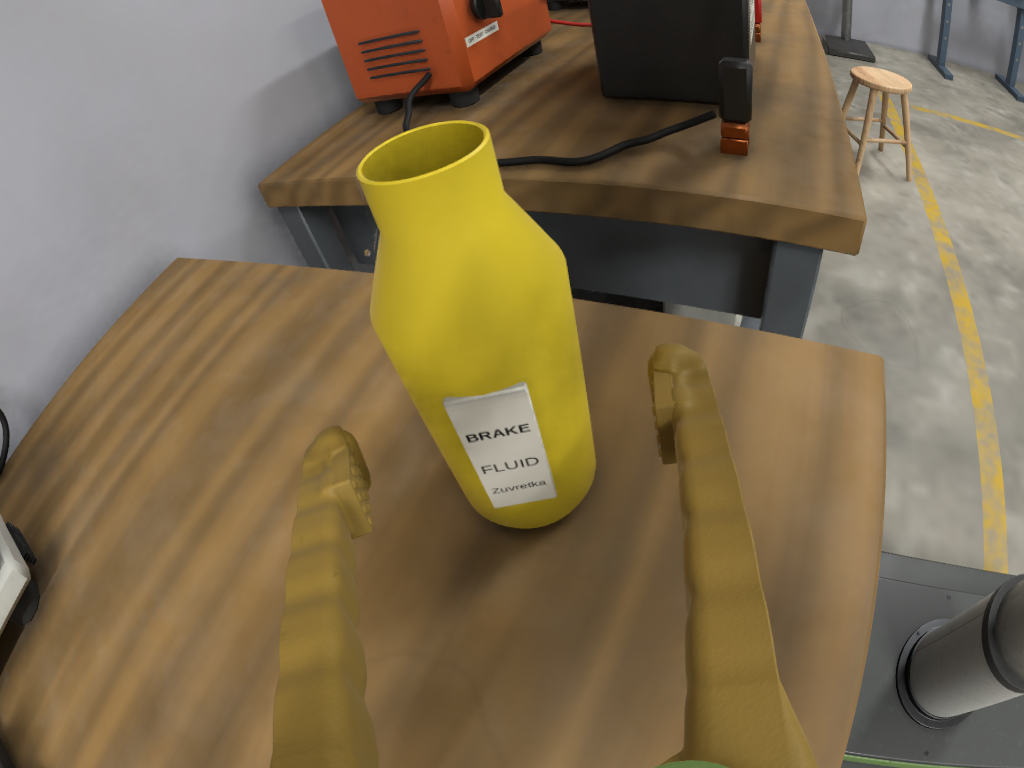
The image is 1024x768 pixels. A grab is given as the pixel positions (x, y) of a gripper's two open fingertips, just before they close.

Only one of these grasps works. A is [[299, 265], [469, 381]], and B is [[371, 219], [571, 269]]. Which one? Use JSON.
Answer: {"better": "B", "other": "slips"}

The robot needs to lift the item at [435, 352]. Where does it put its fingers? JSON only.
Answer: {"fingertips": [[343, 293], [571, 217]]}

